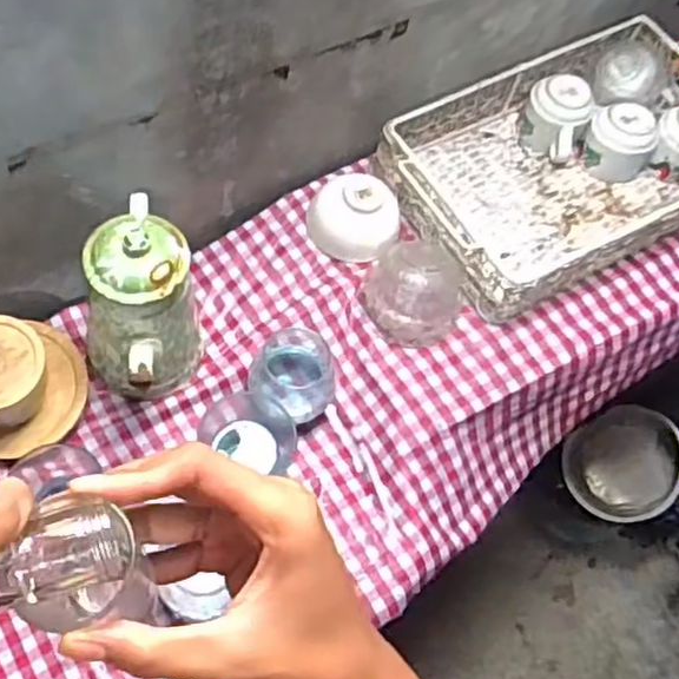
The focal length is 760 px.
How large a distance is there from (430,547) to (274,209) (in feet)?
1.430

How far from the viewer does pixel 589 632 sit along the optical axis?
1557 mm

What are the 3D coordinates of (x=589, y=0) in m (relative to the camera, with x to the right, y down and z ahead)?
(0.299, -0.414, 1.004)

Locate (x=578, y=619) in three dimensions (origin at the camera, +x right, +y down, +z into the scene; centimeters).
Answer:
(45.7, 55.1, 155.9)

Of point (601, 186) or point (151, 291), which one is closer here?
point (151, 291)

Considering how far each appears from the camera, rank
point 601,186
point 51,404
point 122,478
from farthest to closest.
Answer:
1. point 601,186
2. point 51,404
3. point 122,478

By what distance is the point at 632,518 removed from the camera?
1.438 m

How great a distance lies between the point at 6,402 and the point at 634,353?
722mm

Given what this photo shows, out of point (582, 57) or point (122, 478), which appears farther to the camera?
point (582, 57)

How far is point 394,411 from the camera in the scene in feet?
2.776

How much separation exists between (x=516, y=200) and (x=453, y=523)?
413mm

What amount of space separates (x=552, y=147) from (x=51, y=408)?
69.8 centimetres

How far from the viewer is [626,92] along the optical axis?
3.386ft

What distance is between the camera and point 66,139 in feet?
2.204

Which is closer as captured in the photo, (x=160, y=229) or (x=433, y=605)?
(x=160, y=229)

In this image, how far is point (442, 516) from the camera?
0.835 metres

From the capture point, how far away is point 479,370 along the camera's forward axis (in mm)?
875

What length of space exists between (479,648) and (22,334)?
43.59 inches

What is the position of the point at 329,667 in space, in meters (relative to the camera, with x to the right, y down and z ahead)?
(-0.005, 0.122, 0.280)

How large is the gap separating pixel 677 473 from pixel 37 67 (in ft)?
4.227

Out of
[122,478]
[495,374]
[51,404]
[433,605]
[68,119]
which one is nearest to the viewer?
[122,478]

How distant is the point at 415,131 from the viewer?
985mm

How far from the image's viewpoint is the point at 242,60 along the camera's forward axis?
735 mm
